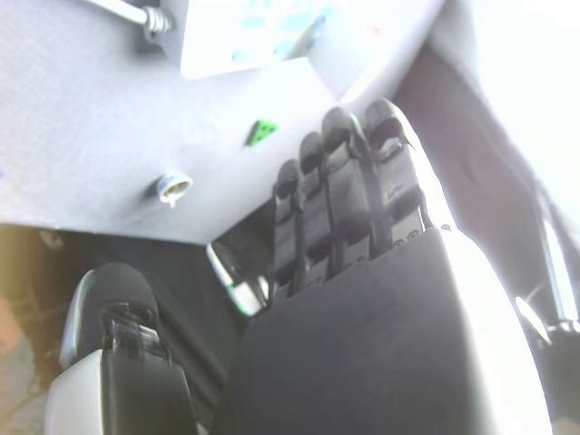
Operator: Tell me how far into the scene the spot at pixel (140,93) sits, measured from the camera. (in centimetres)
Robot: The depth is 25.5 cm.
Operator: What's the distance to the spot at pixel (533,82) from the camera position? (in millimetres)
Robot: That's 494 mm.
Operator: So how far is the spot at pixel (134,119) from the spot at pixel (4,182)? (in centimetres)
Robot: About 10.7 cm apart.
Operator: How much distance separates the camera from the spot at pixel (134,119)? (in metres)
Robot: Somewhere near 0.275 m.
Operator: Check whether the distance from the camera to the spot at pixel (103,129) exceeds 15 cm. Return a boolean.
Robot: true
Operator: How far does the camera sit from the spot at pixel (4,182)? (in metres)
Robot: Approximately 0.237 m.
